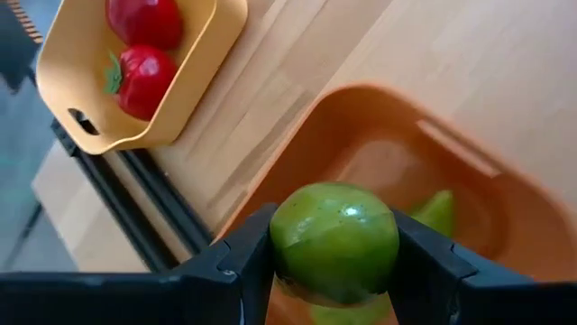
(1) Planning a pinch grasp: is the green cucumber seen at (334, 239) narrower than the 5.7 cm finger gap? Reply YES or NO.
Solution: YES.
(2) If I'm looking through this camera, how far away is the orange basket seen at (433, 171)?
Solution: About 21.3 cm from the camera.
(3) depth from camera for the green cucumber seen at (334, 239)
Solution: The camera is 7.5 cm from the green cucumber seen at (334, 239).
